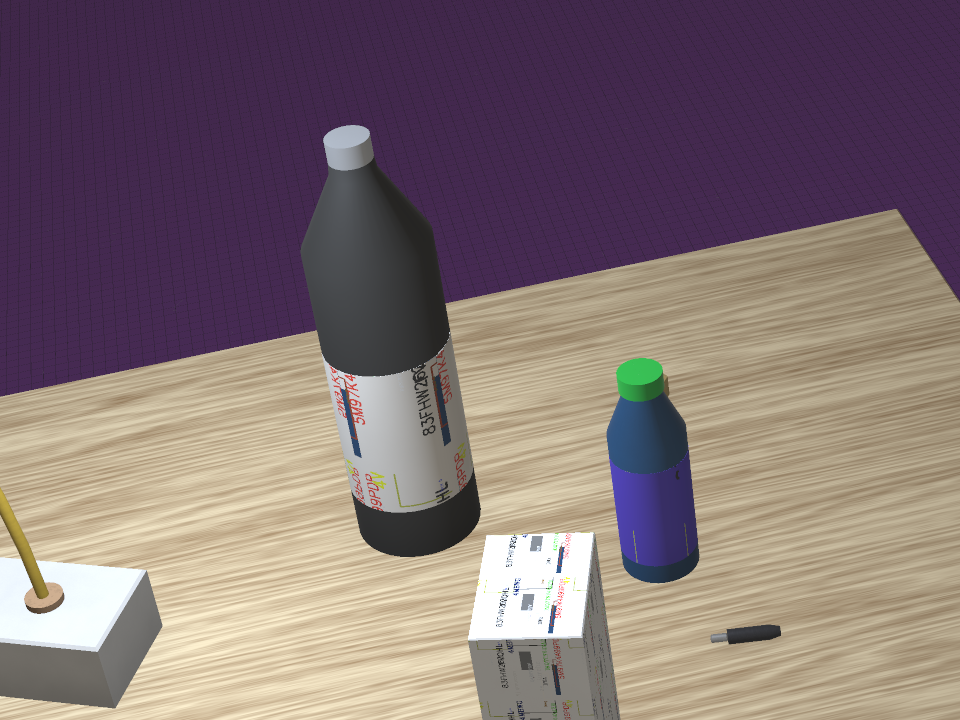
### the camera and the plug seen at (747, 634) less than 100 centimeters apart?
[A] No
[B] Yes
A

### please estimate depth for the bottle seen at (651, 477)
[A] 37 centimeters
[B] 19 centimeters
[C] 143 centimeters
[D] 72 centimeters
C

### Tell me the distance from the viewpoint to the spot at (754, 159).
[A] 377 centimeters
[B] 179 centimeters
A

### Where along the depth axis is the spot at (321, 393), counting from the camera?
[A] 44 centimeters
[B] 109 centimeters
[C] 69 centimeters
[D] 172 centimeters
D

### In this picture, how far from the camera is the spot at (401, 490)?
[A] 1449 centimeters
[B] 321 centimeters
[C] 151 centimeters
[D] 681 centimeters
C

